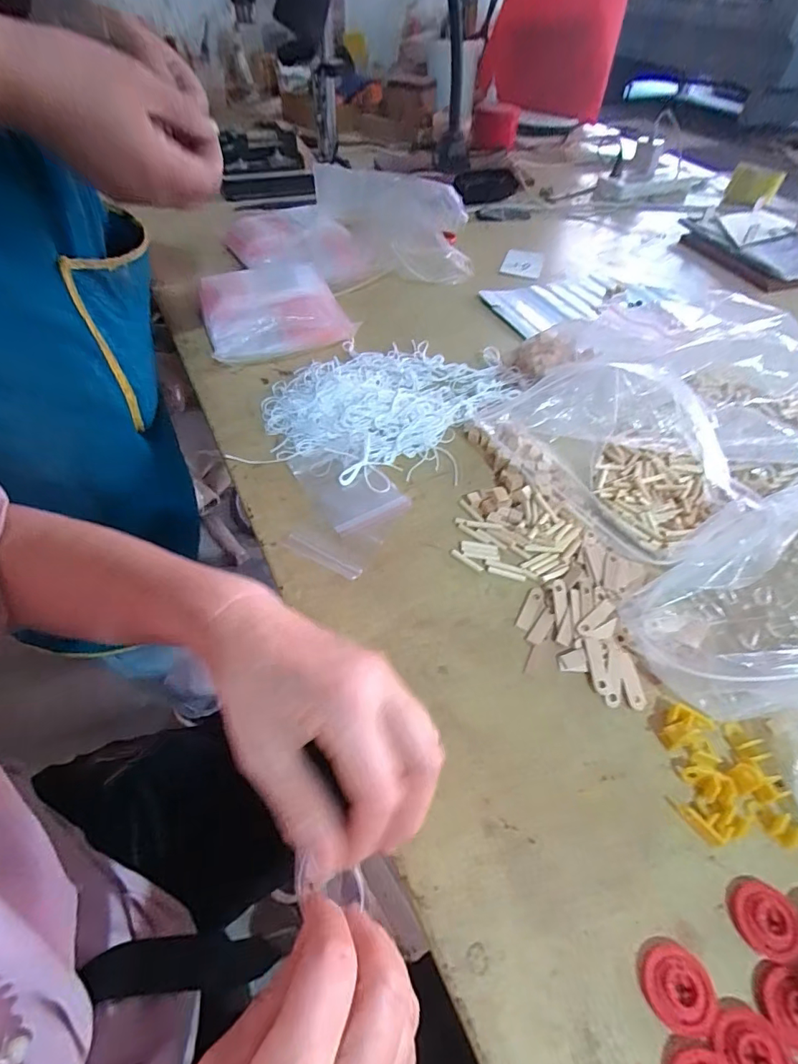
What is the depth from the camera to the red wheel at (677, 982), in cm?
24.2
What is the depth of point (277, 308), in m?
0.58
